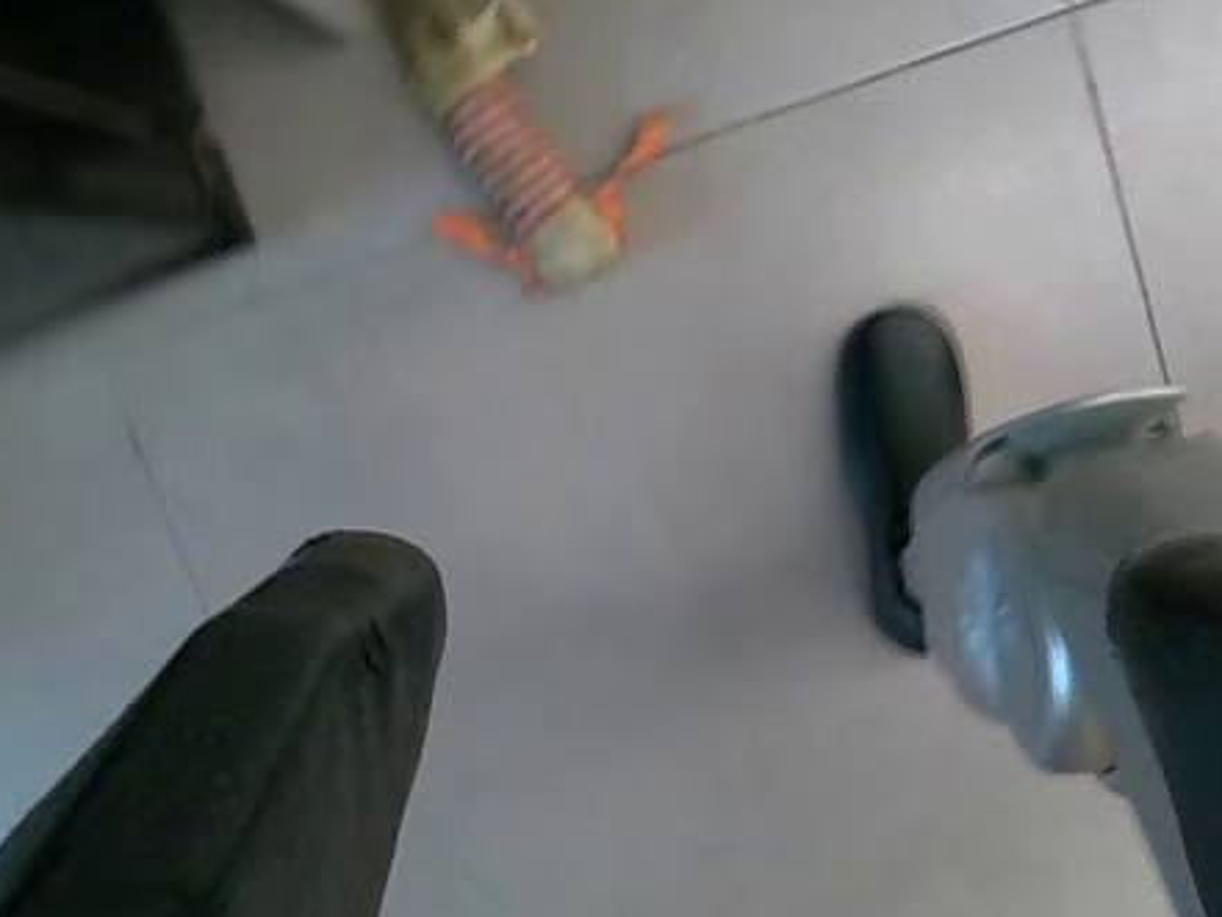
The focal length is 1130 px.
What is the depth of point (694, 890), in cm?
69.0
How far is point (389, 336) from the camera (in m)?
0.62
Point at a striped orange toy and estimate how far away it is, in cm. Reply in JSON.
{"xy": [516, 142], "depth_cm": 56.6}
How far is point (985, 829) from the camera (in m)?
0.67
